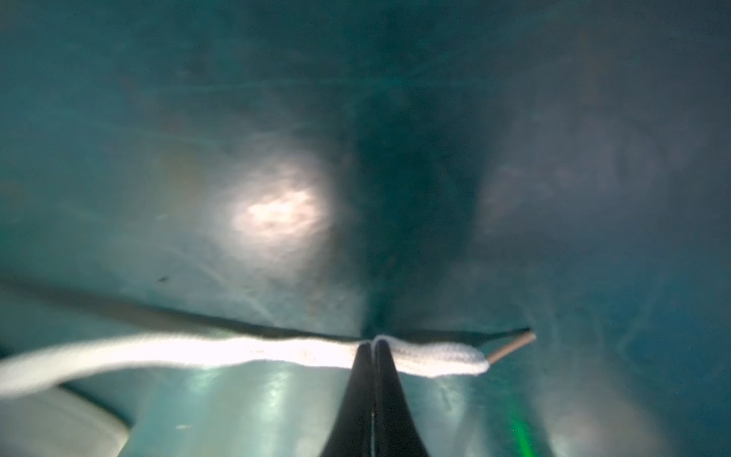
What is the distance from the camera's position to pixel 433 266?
0.074 m

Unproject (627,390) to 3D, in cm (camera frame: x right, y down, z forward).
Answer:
(10.6, 7.0, 10.5)

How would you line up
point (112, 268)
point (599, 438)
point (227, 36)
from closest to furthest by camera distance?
point (227, 36), point (112, 268), point (599, 438)

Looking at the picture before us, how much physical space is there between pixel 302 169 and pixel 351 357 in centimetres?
7.4

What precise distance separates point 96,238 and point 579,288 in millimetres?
142

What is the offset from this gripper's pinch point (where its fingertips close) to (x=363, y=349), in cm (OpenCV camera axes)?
(-0.1, -0.6, -0.7)

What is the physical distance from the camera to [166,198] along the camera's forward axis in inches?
2.59

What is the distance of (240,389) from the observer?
123 mm

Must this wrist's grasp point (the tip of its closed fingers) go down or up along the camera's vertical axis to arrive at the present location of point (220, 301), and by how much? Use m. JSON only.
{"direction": "up", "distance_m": 0.021}

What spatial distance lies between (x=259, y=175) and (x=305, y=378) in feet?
0.311

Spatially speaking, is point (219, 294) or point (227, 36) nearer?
point (227, 36)

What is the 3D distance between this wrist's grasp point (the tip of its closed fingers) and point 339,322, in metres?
0.016

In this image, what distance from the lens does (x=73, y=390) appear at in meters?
0.132

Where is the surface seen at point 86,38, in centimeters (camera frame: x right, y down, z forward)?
(-5.2, -2.9, 4.7)

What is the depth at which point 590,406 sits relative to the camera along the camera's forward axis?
0.114 m

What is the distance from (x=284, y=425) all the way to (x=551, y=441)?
0.477 ft

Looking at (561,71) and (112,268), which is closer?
(561,71)

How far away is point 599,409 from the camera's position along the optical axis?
0.116m

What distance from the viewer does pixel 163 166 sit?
6.1 cm

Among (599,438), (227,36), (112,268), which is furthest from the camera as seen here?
(599,438)

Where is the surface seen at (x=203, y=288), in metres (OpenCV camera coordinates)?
(-0.055, 0.025, 0.085)

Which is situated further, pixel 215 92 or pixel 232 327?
pixel 232 327

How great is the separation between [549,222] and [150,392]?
0.620ft

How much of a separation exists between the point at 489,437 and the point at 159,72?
198 millimetres

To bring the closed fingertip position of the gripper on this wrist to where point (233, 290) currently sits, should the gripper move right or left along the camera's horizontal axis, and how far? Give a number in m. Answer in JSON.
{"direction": "left", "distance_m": 0.043}

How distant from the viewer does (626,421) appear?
12.0cm

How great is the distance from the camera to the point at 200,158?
59mm
